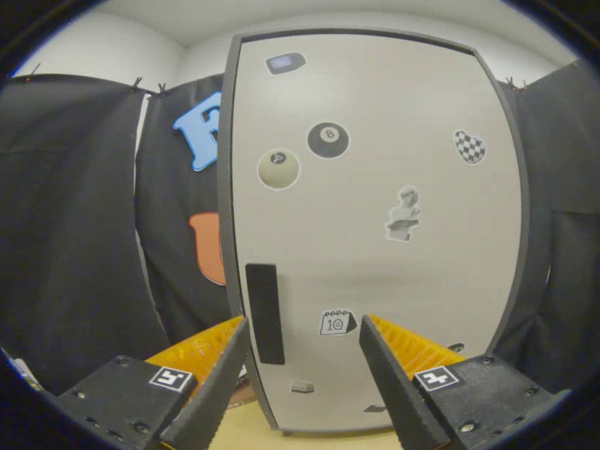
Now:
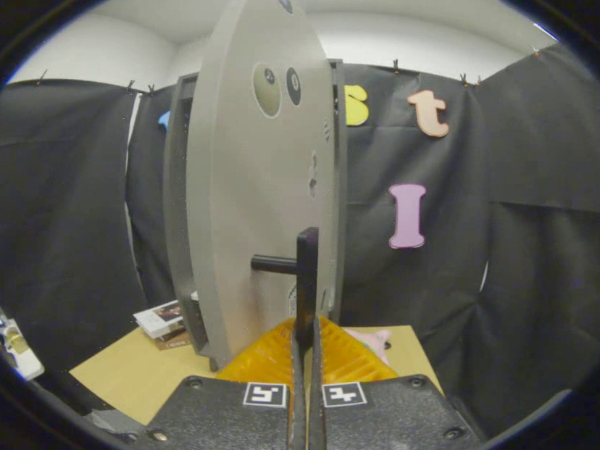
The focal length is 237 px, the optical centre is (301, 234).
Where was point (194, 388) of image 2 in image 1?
on the gripper
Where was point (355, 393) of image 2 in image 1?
on the gripper
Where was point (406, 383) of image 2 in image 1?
on the gripper
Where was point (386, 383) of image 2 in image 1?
on the gripper
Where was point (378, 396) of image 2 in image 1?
on the gripper
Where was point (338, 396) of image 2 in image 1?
on the gripper
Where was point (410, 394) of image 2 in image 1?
on the gripper
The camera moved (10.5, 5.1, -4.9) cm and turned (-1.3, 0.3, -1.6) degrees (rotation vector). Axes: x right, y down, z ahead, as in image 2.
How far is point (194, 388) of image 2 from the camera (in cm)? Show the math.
In image 1: it moves with the camera, so can't triangulate
Depth by eye ≈ 6.2 cm
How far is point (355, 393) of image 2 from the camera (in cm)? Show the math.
In image 1: it moves with the camera, so can't triangulate
Depth by eye ≈ 6.2 cm
